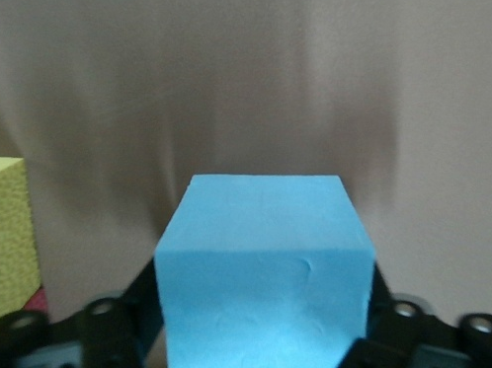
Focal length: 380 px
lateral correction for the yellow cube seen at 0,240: 9.4 cm to the left
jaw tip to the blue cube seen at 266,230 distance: 6.1 cm
